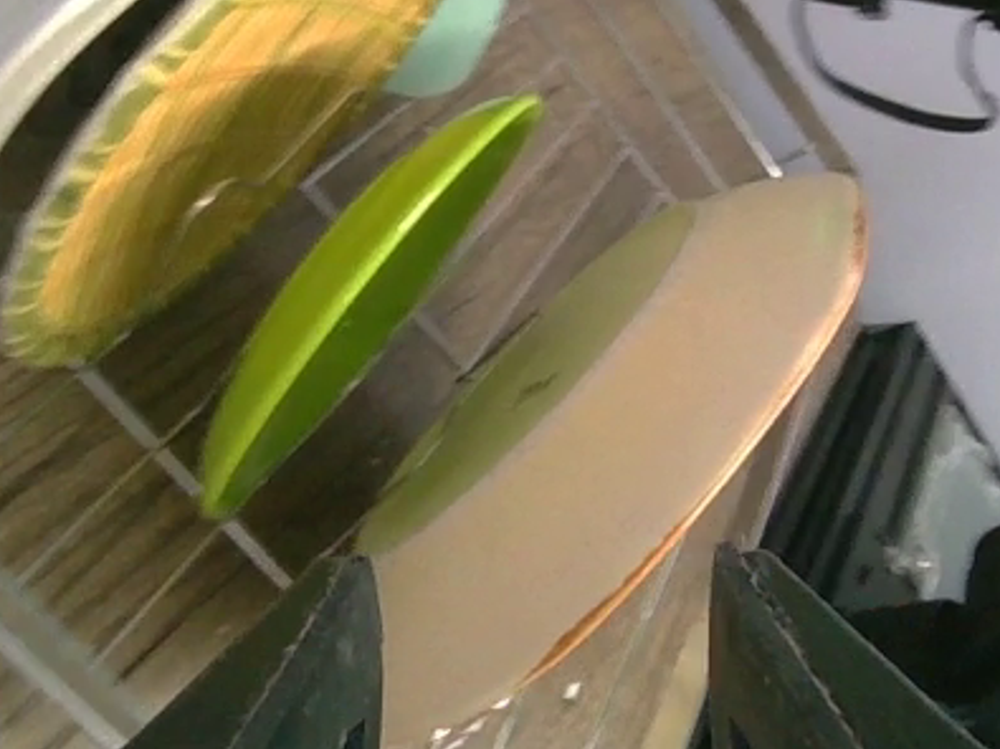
the dish rack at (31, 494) distance (gripper tips) ... 23.9 centimeters
the lime green plate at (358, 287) left/right from fingers ... left by 4.0 centimeters
remaining stroke from the fingertips to the lime green plate ... 12.3 centimeters
